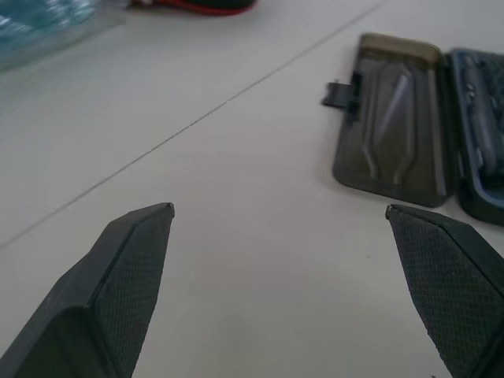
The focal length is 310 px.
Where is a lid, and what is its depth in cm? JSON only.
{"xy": [394, 153], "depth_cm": 22.2}
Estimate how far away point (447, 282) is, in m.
0.07
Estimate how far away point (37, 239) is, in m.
0.18
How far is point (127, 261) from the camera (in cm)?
6.7
